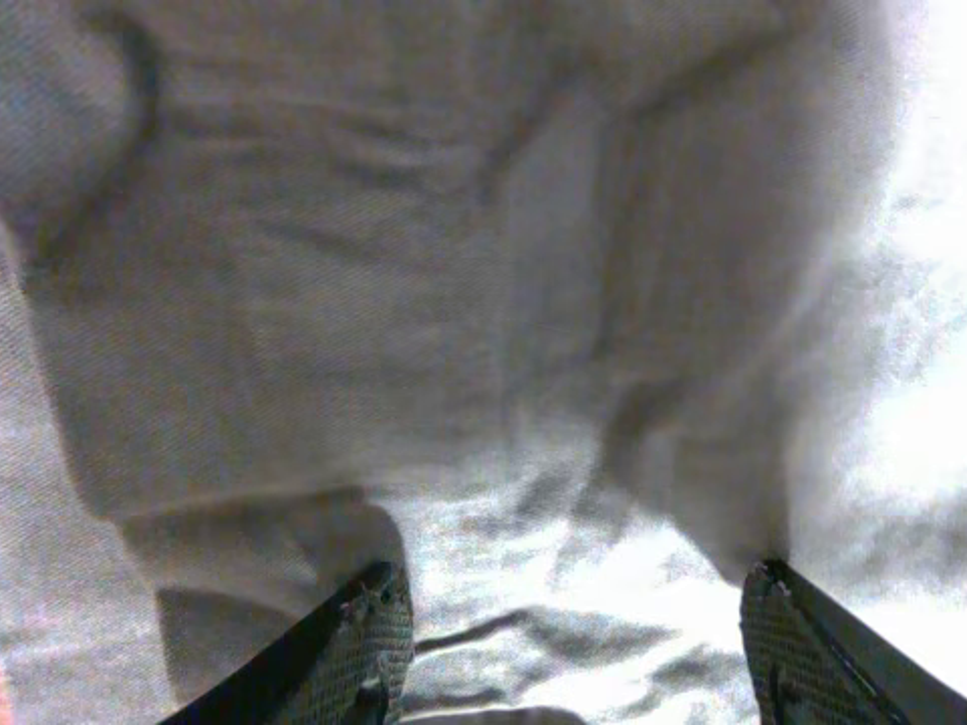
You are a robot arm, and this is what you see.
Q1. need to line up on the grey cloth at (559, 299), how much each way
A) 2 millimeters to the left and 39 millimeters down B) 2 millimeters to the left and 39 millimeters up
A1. B) 2 millimeters to the left and 39 millimeters up

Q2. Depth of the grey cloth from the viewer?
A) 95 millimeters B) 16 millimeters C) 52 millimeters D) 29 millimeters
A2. A) 95 millimeters

